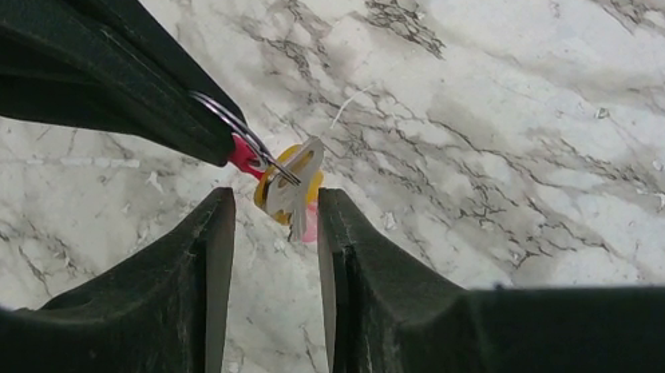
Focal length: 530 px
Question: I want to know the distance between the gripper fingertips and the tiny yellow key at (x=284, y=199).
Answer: 0.3 cm.

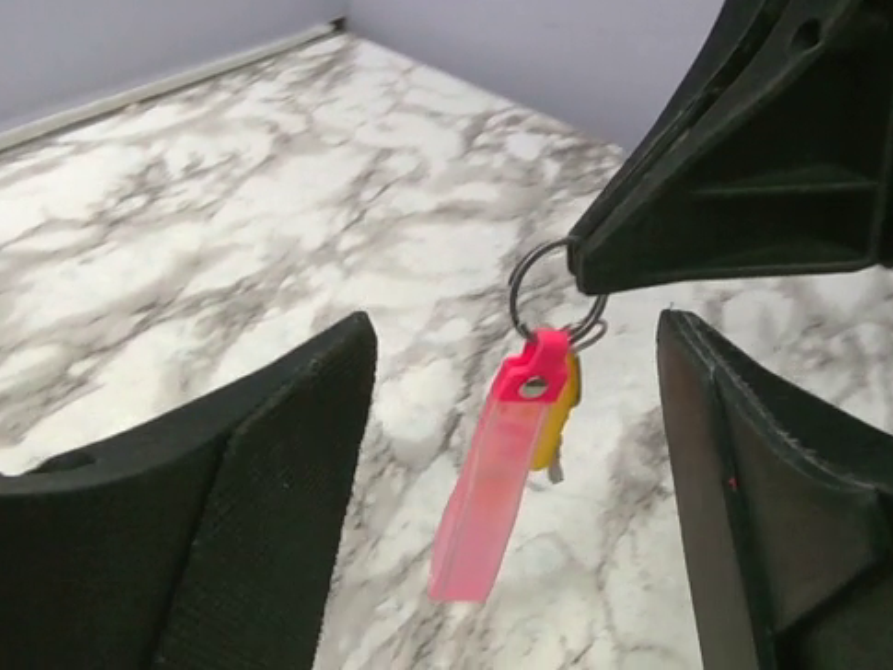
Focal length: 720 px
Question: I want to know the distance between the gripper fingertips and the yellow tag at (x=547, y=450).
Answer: 6.7 cm.

